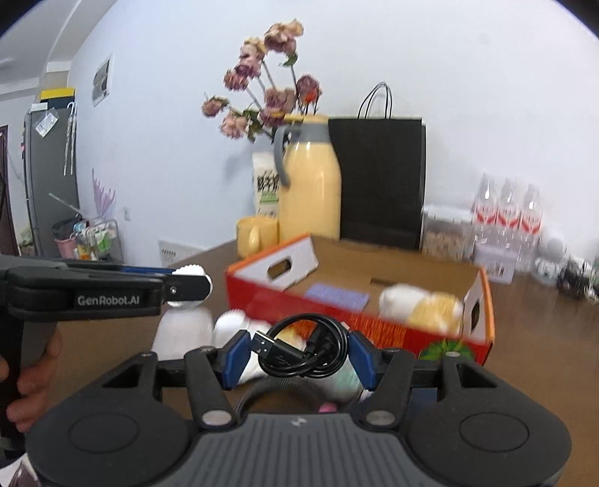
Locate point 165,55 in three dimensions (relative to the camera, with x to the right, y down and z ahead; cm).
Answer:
(-65.5, -104.9, 93.2)

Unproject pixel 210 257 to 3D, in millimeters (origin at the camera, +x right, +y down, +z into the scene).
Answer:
(-208, -31, 624)

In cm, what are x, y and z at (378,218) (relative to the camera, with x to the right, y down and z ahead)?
(18.4, -12.3, 62.9)

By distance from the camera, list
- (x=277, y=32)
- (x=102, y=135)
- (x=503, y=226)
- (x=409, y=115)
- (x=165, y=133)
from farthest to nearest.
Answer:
(x=102, y=135) → (x=165, y=133) → (x=409, y=115) → (x=503, y=226) → (x=277, y=32)

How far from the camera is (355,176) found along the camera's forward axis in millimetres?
633

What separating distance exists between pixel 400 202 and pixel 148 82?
1381 millimetres

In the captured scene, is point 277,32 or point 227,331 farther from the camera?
point 277,32

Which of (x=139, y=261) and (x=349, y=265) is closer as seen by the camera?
(x=349, y=265)

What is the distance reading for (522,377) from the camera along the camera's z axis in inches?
9.41

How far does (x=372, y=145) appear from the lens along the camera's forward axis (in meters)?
0.583

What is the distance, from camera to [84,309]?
0.092m

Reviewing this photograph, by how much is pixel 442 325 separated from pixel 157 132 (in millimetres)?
1393

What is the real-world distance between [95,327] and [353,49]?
0.885 m

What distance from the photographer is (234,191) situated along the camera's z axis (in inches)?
38.34

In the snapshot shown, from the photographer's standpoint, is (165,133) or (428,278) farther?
(165,133)

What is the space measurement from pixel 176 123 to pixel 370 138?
901 mm

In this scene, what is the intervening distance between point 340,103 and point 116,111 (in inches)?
58.92

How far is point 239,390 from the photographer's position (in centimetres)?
25.7

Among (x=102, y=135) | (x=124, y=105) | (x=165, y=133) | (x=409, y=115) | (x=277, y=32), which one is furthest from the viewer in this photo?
(x=102, y=135)

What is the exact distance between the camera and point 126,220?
148.0 cm

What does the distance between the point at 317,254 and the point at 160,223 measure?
3.519ft

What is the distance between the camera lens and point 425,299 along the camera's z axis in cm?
31.9

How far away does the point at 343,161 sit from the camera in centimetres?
63.6
